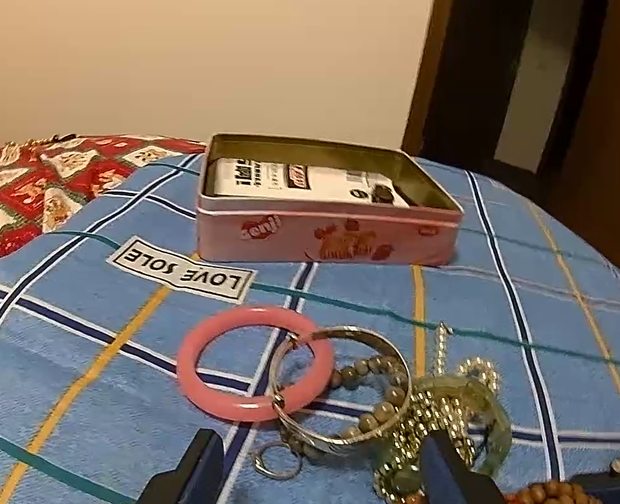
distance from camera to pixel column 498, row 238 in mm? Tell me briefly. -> 357 mm from the camera.
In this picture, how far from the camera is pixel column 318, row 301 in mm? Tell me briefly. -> That's 240 mm.
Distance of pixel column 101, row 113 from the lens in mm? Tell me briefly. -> Around 1362 mm.
